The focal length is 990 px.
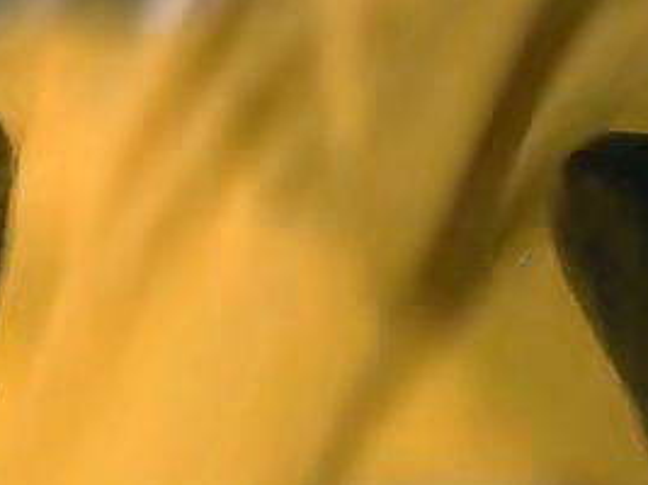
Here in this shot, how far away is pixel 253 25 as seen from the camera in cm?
23.7

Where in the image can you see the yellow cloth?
(222,333)

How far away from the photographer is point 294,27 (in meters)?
0.231

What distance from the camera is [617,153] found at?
0.327 feet

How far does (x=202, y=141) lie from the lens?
233 mm

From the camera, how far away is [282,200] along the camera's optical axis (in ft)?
0.718

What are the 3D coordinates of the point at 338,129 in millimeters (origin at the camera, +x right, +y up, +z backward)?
(3, 25, -219)

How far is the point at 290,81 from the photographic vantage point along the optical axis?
22.7 centimetres

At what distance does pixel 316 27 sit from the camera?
8.98 inches

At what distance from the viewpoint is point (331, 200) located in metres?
0.215

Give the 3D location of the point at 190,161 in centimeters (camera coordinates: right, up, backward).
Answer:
(-3.2, 1.9, -23.3)
